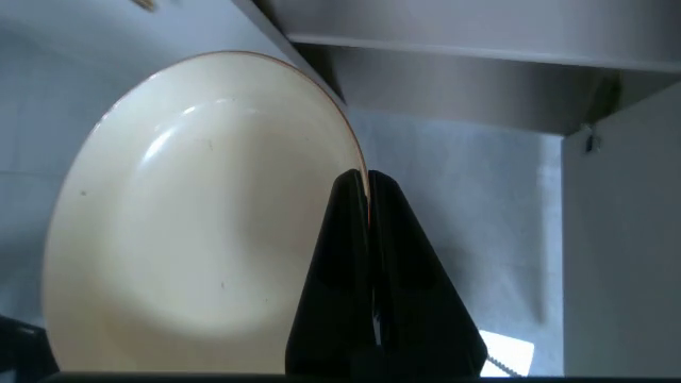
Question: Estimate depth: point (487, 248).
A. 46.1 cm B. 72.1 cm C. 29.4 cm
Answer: B.

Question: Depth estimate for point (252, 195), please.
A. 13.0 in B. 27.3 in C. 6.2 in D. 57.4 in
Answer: C.

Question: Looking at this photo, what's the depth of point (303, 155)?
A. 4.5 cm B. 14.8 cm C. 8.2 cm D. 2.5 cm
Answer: B.

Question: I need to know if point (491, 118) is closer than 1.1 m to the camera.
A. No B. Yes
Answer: B.

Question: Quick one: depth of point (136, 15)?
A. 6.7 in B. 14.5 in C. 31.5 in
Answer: B.

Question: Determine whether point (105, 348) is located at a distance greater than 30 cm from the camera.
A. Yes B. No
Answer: B.

